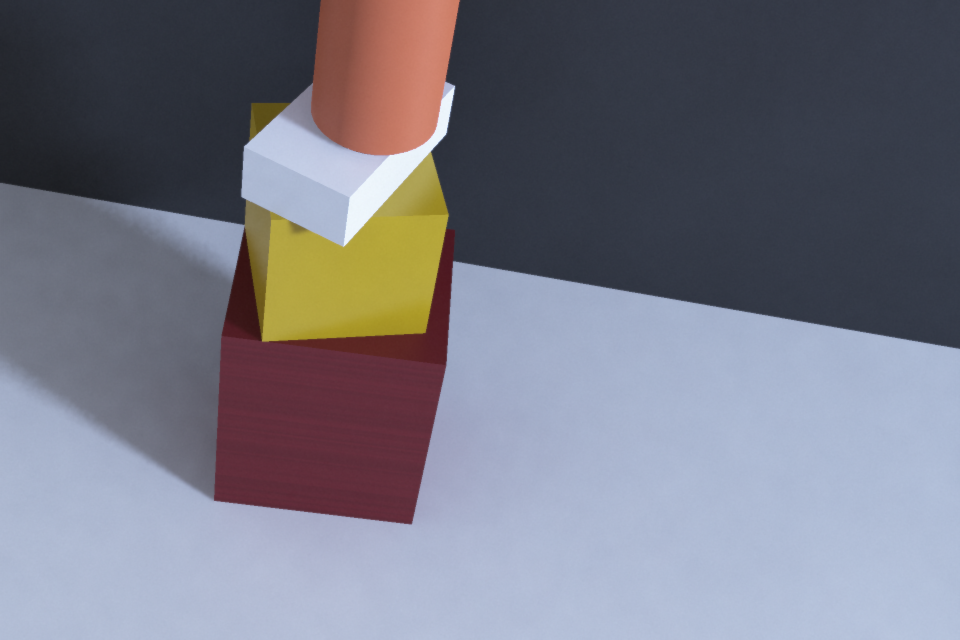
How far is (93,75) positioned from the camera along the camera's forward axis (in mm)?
543

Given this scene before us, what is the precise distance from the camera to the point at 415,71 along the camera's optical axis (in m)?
0.379

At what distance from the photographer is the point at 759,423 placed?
22.17 inches

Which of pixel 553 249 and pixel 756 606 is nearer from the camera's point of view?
pixel 756 606

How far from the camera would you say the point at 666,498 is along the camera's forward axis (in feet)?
1.741

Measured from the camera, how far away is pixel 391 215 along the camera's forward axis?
1.348ft

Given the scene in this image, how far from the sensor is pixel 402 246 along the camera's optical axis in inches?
16.56

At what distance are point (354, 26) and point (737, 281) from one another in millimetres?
269

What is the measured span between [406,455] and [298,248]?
0.095m

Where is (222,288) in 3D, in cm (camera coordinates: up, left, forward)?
(1.2, 10.1, 56.6)

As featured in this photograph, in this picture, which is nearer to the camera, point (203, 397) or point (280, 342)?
point (280, 342)

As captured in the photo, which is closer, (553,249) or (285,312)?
(285,312)

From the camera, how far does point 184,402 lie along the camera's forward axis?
1.724 feet

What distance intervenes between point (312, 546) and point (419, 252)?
125mm

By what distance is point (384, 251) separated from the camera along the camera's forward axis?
420 millimetres

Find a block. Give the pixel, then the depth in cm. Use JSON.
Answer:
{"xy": [328, 411], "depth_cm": 46.2}

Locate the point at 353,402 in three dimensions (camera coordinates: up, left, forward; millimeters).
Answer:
(-26, 40, 458)

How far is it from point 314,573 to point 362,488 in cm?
3.2
